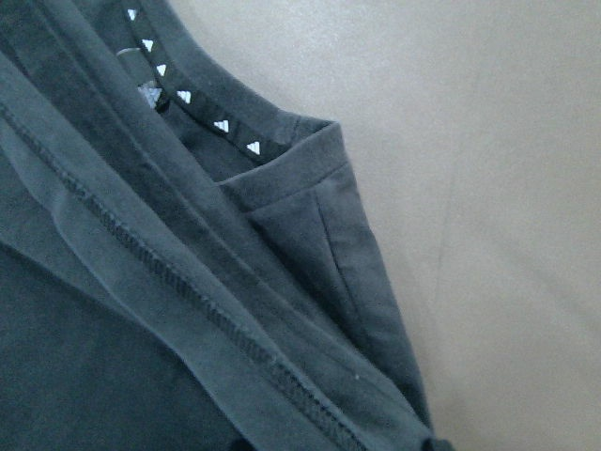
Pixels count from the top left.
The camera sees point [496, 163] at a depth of 16.5 centimetres.
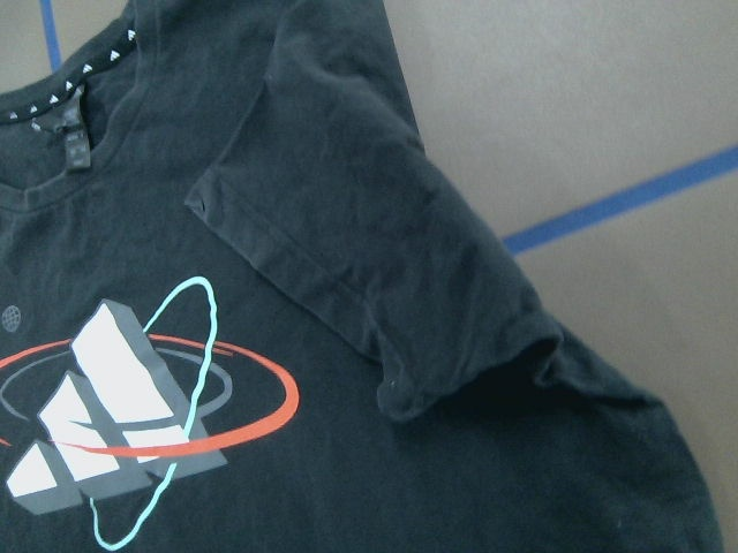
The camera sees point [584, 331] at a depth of 23.3 centimetres.
